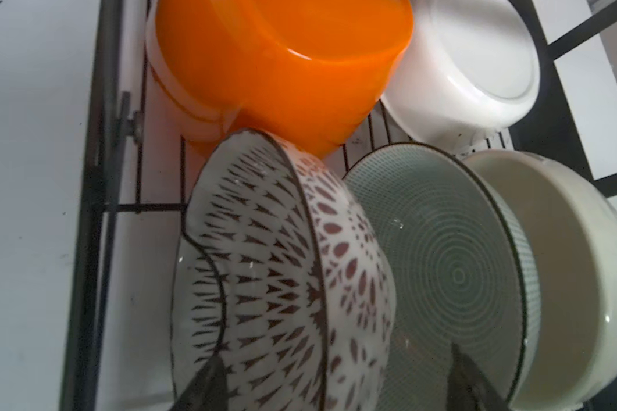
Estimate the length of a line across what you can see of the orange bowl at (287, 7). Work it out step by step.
Actual size ≈ 10.8 cm
Opposite edges: (156, 5), (412, 28)
Size in pixels = √((412 − 156)² + (28 − 5)²) = 257 px
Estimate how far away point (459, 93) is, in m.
0.217
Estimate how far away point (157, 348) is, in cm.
17.3
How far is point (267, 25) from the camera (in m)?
0.134
